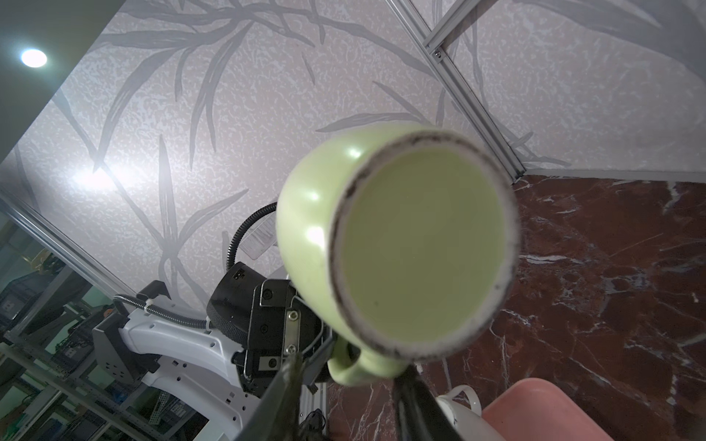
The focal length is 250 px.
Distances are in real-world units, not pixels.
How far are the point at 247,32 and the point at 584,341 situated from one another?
82.7 cm

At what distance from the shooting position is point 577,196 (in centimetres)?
46.8

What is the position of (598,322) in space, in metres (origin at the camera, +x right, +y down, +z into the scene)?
(0.318, 0.117, 0.309)

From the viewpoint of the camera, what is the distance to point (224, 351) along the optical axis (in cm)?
29.8

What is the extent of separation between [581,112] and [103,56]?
1.018 m

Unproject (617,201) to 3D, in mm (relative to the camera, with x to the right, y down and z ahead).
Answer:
(445, -32, 404)

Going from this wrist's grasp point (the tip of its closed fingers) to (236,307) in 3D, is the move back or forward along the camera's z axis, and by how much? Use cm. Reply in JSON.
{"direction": "forward", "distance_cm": 15.0}

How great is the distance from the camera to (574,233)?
16.43 inches

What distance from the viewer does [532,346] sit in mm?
346

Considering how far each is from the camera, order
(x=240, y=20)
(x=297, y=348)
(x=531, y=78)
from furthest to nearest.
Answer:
(x=240, y=20) → (x=531, y=78) → (x=297, y=348)

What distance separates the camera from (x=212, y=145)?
64.2 cm

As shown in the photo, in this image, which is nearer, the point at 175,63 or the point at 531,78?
the point at 531,78

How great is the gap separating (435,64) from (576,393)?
2.102 ft

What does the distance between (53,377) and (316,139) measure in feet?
9.440

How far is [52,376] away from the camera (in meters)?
1.930

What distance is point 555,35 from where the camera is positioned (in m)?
0.394

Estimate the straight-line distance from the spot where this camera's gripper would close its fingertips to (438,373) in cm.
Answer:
40.9

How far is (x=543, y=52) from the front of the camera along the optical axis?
424mm

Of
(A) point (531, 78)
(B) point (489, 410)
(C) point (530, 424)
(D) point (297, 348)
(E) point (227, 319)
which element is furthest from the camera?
(A) point (531, 78)

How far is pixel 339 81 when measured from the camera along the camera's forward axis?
63.2 cm

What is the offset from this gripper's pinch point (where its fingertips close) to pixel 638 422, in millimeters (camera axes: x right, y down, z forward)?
(278, 126, 140)

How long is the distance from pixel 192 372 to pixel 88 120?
0.635 metres

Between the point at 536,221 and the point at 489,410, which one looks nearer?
the point at 489,410

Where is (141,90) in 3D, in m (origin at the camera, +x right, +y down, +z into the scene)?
(-0.496, -0.299, 0.603)

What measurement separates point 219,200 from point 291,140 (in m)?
0.250

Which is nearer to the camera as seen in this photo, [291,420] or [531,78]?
[291,420]

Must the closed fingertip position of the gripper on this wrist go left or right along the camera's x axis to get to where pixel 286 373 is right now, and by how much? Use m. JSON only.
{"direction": "left", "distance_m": 0.019}
